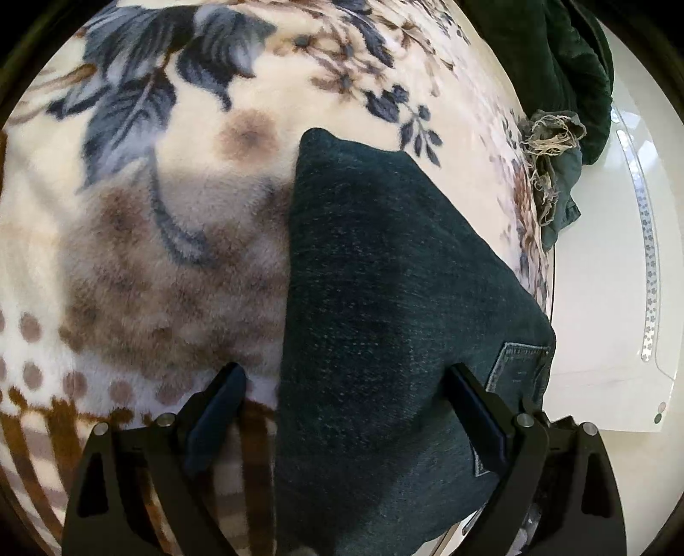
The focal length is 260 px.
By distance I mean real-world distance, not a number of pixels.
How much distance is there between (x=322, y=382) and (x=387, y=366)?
1.02 inches

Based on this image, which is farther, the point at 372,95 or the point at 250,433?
the point at 372,95

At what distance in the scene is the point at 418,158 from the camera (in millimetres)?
151

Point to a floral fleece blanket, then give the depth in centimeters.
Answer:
[171,214], 7.6 centimeters

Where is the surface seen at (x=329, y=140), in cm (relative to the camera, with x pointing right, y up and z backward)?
(-0.7, 6.8, -10.6)

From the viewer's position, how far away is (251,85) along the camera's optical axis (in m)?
0.084

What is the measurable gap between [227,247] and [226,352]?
0.131ft

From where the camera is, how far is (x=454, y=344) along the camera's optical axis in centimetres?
12.3

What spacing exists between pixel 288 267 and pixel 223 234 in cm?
3.0

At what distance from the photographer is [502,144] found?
10.44 inches

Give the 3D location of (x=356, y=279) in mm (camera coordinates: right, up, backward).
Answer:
(4, 4, -100)

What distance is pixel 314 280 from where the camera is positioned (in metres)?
0.102

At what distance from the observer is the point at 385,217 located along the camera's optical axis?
0.107 metres

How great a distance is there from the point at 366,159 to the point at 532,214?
398 mm

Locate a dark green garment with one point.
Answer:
(556, 64)

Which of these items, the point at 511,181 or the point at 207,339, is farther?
the point at 511,181

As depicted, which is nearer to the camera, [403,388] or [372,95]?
[403,388]

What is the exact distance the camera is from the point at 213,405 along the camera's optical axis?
0.074 metres

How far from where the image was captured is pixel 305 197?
103 millimetres
